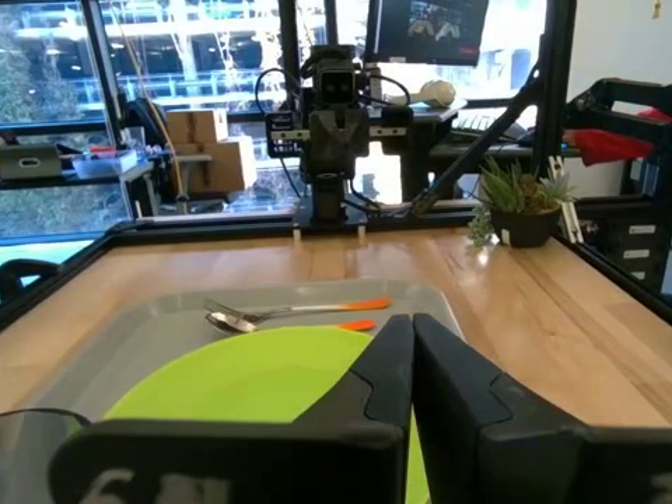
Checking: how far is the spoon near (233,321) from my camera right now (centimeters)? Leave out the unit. 48.3
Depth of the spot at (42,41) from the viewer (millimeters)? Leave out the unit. 3087
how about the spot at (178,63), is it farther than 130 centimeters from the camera yep
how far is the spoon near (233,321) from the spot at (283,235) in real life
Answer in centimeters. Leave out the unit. 32.0
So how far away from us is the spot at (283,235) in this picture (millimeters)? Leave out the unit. 786
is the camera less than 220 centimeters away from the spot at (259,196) nope
